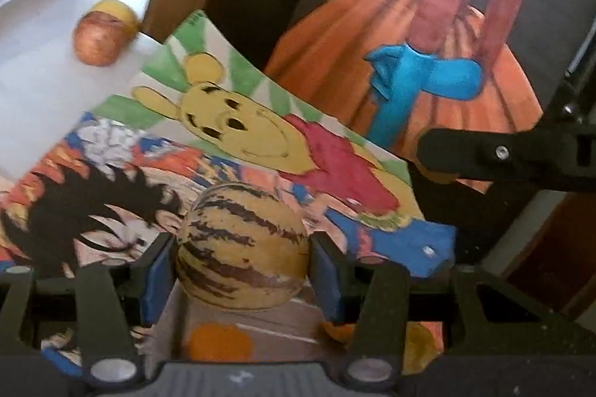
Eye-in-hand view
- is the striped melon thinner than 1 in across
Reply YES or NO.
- NO
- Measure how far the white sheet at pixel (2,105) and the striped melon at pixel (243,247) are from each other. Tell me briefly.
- 12.8 in or so.
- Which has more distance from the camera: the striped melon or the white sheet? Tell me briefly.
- I think the white sheet.
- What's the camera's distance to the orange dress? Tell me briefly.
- Close to 29.3 in.
